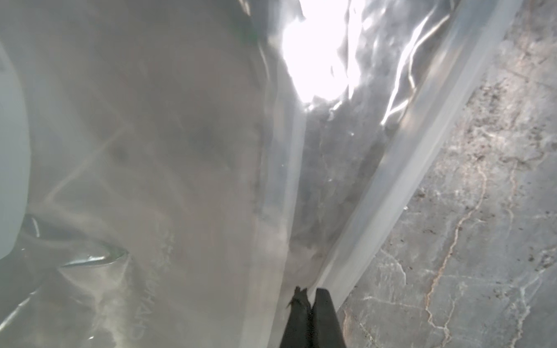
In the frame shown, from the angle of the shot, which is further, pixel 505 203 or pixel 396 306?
pixel 396 306

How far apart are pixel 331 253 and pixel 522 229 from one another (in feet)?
0.223

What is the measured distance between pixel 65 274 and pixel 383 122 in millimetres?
159

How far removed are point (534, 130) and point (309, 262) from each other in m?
0.090

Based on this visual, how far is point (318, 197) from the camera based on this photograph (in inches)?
4.12

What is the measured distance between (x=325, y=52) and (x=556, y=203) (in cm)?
8.8

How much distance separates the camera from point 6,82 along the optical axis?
0.355 ft

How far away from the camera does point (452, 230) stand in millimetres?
94

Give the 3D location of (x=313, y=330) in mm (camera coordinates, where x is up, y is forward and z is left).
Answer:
(-40, 79, -10)

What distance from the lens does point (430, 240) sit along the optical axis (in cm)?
9.8

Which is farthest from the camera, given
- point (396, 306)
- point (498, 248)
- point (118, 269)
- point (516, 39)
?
point (118, 269)

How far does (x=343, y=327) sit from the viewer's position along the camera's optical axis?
0.416 ft

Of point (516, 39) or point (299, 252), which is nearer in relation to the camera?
point (516, 39)

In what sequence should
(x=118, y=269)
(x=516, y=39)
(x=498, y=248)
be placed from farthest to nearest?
(x=118, y=269), (x=498, y=248), (x=516, y=39)

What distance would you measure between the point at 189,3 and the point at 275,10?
0.029 metres

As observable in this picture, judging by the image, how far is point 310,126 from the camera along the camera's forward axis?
95 mm

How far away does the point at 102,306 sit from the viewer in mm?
158

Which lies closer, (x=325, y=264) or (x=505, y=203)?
(x=505, y=203)

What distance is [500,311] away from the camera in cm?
10.1

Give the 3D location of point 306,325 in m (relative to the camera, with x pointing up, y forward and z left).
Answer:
(-0.039, 0.080, -0.008)

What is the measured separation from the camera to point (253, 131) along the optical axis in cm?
10.2

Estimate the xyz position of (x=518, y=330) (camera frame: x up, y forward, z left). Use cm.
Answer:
(-5.8, 10.2, -9.5)

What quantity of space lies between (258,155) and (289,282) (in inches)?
2.21
